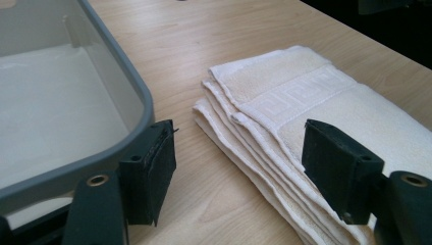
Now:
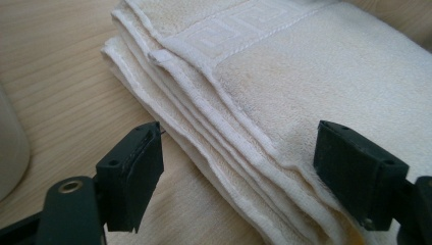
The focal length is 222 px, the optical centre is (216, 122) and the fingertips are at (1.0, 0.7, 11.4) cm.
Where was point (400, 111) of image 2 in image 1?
[401, 168]
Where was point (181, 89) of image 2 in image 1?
[256, 141]
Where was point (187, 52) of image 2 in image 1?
[259, 117]
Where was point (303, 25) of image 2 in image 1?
[332, 101]
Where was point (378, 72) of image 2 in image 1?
[386, 140]
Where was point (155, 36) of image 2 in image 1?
[234, 102]
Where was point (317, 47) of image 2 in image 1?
[343, 119]
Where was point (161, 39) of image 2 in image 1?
[238, 105]
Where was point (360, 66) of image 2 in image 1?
[373, 135]
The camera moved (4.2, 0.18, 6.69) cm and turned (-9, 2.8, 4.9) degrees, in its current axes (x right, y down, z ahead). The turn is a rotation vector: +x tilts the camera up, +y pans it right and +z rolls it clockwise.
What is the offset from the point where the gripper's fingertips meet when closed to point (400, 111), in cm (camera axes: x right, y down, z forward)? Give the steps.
In image 1: (401, 168)
Lens distortion: small
With the camera's turn undone = (401, 168) rotated by (9, -2.8, -4.9) degrees = (383, 117)
Shift in x = 383 − 400 = -17 px
Pixels from centre = 383 − 216 = 167 px
Depth = (focal length × move right − pixels from centre × move ahead) ÷ shift = (222 × 4.2 − 167 × 6.69) ÷ (-17) = (932.4 − 1117.23) ÷ (-17) = -184.83 ÷ (-17) = 10.9 cm
Right of the camera ≈ 9.2 cm
Down from the camera ≈ -0.6 cm
From the fingertips = (right, down, depth) − fingertips = (9.2, -0.6, 10.9) − (1.0, 0.7, 11.4) = (8.2, -1.3, -0.5) cm
Between the fingers? no
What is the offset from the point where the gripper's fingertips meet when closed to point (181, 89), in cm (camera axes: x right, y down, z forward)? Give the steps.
In image 1: (256, 141)
Lens distortion: small
With the camera's turn undone = (256, 141) rotated by (9, -2.8, -4.9) degrees = (245, 103)
Shift in x = 245 − 181 = 64 px
Pixels from centre = 245 − 216 = 29 px
Depth = (focal length × move right − pixels from centre × move ahead) ÷ shift = (222 × 4.2 − 29 × 6.69) ÷ 64 = (932.4 − 194.01) ÷ 64 = 738.39 ÷ 64 = 11.5 cm
Right of the camera = (x − centre x) × depth ÷ focal length = (181 − 216) × 11.5 ÷ 222 = -1.8 cm
Down from the camera = (y − centre y) × depth ÷ focal length = (89 − 122) × 11.5 ÷ 222 = -1.7 cm
From the fingertips = (right, down, depth) − fingertips = (-1.8, -1.7, 11.5) − (1.0, 0.7, 11.4) = (-2.8, -2.4, 0.1) cm
Between the fingers? no
